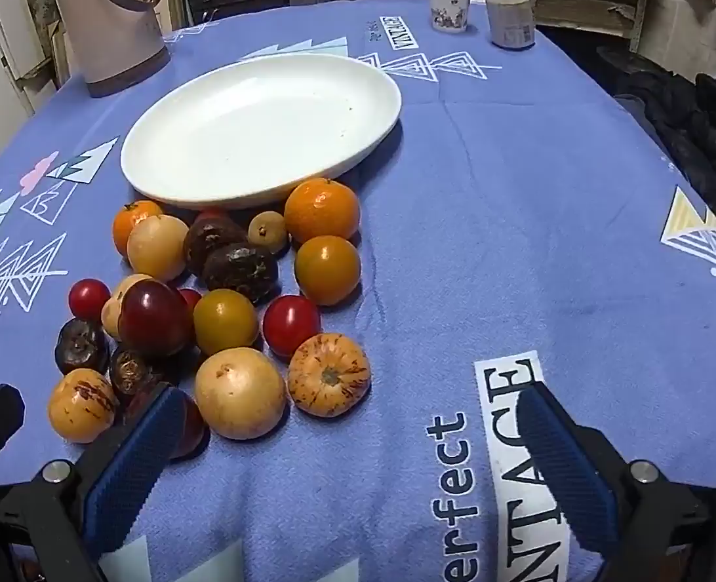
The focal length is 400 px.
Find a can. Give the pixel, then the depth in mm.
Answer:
(511,16), 417 mm

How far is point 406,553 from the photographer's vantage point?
0.149 m

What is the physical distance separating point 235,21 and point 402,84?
1.507 ft

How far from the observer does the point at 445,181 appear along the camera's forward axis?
0.294 meters

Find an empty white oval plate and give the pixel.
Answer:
(263, 132)

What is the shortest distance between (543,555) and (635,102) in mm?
1355

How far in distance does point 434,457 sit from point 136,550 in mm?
158

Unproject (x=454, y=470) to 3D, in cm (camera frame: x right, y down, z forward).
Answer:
(4.5, 8.4, 17.1)

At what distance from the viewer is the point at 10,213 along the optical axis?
1.107 feet

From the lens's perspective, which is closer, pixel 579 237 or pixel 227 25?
pixel 579 237

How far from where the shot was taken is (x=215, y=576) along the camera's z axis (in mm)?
144

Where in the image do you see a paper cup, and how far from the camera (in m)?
(448,3), 0.469 m

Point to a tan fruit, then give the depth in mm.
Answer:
[240,394], 171 mm

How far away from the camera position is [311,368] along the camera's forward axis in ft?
0.598

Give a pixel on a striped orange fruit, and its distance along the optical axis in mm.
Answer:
[329, 374], 183 mm

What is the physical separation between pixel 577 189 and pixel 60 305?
416 mm

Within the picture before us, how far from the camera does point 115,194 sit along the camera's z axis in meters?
0.325

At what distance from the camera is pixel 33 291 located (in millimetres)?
260

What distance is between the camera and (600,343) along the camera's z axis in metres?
0.202

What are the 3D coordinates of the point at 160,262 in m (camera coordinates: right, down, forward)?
(-0.124, -0.017, 0.231)

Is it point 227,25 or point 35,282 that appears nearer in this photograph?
point 35,282
